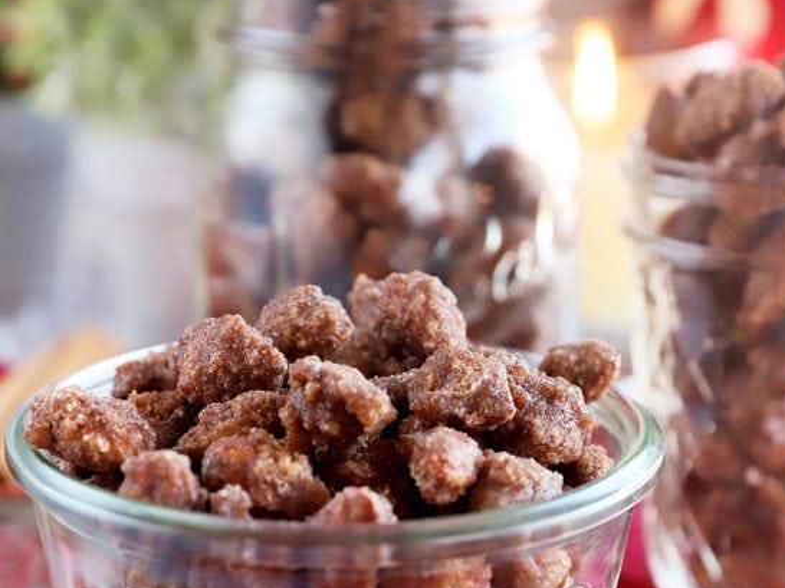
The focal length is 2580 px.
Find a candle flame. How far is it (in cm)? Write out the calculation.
Position in the image: (594, 75)
Edges: (594, 20), (595, 125)
Size in pixels = √((595 - 594)² + (125 - 20)²) = 105 px
Real size ≈ 2.8 cm
Depth = focal length · real size / size in pixels = 2580 · 2.8 / 105 = 68.8 cm
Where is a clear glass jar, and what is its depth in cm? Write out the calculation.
Position in the image: (397, 143)
Edges: (233, 39), (575, 258)
Size in pixels = √((575 - 233)² + (258 - 39)²) = 406 px
Real size ≈ 8.8 cm
Depth = focal length · real size / size in pixels = 2580 · 8.8 / 406 = 55.9 cm
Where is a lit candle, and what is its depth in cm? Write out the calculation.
Position in the image: (604, 153)
Edges: (593, 331), (636, 55)
Size in pixels = √((636 - 593)² + (331 - 55)²) = 279 px
Real size ≈ 7.4 cm
Depth = focal length · real size / size in pixels = 2580 · 7.4 / 279 = 68.4 cm
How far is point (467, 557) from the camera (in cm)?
41.8
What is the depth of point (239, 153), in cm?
58.2
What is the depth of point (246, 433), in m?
0.43
